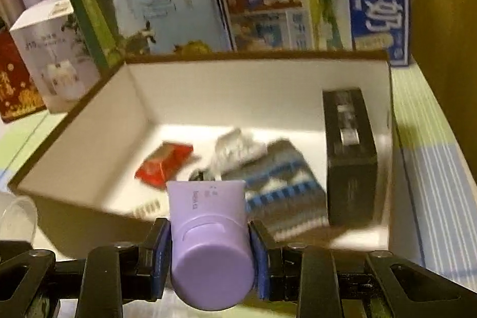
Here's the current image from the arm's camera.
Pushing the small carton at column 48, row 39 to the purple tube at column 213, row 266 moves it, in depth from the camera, closer
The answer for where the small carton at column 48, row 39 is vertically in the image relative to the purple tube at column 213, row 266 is up.
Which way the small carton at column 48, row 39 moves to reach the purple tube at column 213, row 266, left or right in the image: right.
